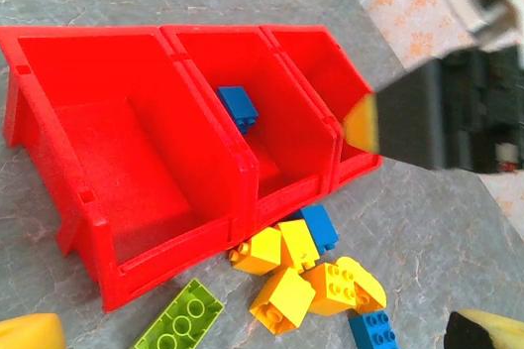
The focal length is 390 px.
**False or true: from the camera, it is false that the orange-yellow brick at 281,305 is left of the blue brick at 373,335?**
False

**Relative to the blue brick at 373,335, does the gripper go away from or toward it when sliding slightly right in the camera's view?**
Toward

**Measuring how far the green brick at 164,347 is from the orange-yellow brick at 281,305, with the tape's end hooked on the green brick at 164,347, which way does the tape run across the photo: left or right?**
Right

